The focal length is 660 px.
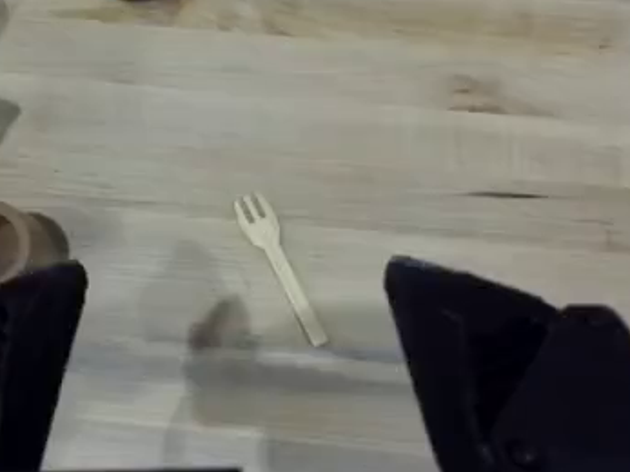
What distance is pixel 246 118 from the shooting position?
466 mm

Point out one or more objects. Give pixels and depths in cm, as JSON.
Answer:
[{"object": "fork", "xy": [280, 260], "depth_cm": 45.1}]

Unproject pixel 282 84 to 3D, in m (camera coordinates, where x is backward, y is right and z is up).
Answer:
(-0.472, -0.024, 0.108)

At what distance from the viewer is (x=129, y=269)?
44.4cm

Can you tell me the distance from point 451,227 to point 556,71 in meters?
0.14

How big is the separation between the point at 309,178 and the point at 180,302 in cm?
12.4

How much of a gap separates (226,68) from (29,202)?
0.17 m

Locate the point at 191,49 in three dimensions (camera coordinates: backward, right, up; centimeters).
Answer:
(-46.9, -8.9, 13.5)

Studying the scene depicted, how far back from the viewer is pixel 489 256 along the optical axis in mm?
470

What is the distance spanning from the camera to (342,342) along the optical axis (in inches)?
17.80

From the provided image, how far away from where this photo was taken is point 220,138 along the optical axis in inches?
18.22

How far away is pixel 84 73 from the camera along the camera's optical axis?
1.508 feet

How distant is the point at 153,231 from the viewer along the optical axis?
45.0 centimetres

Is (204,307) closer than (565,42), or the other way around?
(204,307)

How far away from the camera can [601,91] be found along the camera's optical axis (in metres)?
0.49

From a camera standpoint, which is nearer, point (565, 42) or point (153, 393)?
point (153, 393)

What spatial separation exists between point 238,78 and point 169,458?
266 millimetres
